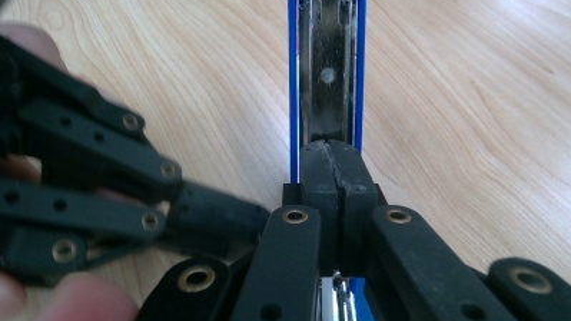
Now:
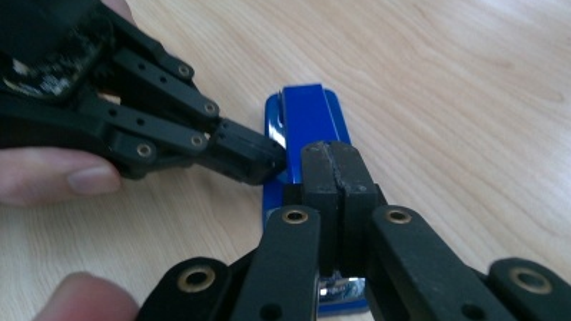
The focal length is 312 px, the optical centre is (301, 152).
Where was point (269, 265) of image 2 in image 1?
on the gripper
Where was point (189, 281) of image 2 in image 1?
on the gripper
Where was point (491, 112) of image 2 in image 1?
out of view
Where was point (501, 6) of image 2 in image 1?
out of view
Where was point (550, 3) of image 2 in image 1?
out of view
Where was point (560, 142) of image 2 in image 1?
out of view
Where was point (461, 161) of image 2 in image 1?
out of view
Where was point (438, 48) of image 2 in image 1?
[505, 159]
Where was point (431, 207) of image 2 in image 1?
out of view
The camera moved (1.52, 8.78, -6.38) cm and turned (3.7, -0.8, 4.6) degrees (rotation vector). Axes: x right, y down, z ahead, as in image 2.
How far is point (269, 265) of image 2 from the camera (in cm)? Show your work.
In image 1: it moves with the camera, so can't triangulate
Depth: about 5.7 cm
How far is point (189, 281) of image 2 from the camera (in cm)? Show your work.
In image 1: it moves with the camera, so can't triangulate
Depth: about 5.9 cm
